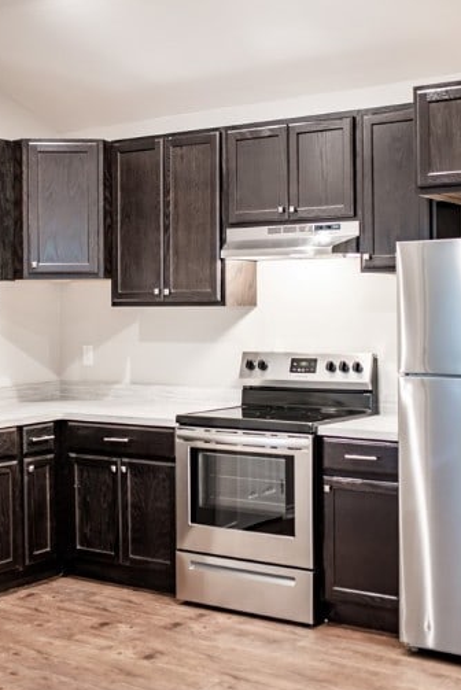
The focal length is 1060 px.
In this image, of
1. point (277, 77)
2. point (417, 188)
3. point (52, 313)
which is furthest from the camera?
point (52, 313)

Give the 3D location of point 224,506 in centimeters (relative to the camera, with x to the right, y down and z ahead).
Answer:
(-3, 73, 478)

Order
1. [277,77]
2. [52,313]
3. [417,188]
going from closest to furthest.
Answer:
[417,188] < [277,77] < [52,313]

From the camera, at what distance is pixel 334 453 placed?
177 inches

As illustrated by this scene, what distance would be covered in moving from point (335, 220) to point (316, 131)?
423 mm

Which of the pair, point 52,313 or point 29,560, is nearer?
point 29,560

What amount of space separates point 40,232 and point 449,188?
2130 mm

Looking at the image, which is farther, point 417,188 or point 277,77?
point 277,77

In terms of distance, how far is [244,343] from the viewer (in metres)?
5.42

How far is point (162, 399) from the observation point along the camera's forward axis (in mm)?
5712

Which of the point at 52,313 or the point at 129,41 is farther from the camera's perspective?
the point at 52,313

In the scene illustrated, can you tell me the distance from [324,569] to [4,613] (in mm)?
1435

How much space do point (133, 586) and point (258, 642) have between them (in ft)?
3.23

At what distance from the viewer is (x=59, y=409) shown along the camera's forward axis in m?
5.38

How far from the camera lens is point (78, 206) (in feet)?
17.7

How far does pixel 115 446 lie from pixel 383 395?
4.29 ft

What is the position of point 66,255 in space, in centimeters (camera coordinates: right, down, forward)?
(-84, -46, 537)

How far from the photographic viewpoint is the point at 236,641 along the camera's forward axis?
14.3 feet

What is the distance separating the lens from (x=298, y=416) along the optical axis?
483cm

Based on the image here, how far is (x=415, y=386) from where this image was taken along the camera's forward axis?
162 inches

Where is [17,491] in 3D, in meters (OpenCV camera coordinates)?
(-1.02, 0.70, 5.05)

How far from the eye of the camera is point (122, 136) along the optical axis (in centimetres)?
580

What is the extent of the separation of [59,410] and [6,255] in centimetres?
84
